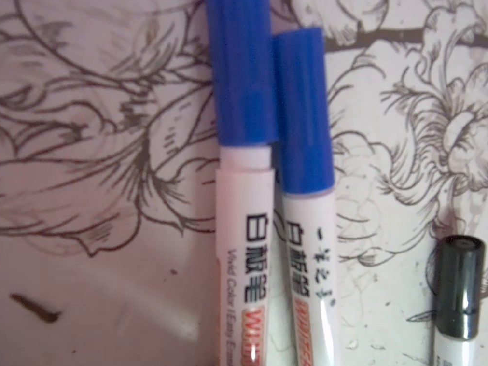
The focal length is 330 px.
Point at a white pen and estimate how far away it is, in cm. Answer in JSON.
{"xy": [235, 2], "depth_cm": 6.4}
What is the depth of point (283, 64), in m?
0.071
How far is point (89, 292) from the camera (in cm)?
7.7
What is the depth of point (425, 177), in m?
0.111
